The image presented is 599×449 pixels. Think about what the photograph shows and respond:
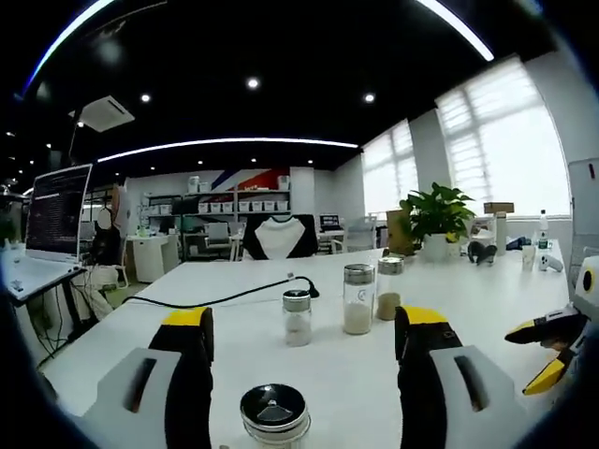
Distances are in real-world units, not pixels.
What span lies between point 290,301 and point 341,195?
5309mm

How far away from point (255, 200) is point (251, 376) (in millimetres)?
5061

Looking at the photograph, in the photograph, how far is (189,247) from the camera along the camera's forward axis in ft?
14.422

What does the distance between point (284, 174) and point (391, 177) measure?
307.8 centimetres

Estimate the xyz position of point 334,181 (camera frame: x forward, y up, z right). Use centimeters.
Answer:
(563.6, 119.6, 83.9)

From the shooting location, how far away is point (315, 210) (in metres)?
5.411

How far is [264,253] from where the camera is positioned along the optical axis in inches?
46.23

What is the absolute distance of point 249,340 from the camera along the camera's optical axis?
0.943 feet

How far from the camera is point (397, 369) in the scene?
19.1 centimetres

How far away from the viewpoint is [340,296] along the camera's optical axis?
50.1 centimetres

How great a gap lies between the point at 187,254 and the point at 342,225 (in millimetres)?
3853

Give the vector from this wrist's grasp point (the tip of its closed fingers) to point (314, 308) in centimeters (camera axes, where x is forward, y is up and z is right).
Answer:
(30.5, -14.9, 2.1)

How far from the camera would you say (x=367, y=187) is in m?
4.148

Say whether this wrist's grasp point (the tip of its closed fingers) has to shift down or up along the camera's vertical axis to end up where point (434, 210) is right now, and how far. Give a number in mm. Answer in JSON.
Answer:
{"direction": "up", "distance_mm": 103}

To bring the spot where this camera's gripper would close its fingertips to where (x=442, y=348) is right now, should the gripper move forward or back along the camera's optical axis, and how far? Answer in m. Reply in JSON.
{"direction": "back", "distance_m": 0.079}

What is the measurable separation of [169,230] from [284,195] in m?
3.239

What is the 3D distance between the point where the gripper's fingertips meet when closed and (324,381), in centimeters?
16.8

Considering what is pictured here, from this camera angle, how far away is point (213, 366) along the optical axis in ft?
0.670

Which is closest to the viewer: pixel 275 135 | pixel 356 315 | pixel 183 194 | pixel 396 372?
pixel 396 372

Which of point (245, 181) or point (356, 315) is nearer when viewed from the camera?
point (356, 315)

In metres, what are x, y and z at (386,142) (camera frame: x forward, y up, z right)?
(3.356, 1.549, 1.549)

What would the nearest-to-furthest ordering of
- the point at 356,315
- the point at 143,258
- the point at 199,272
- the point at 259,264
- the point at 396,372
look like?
the point at 396,372 < the point at 356,315 < the point at 199,272 < the point at 259,264 < the point at 143,258

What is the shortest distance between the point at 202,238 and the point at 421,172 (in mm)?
4976

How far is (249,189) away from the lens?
4.962 m

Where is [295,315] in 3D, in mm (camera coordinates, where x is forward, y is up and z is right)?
(277, -142, -16)

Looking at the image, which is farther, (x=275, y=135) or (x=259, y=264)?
(x=275, y=135)

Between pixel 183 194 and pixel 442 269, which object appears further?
pixel 183 194
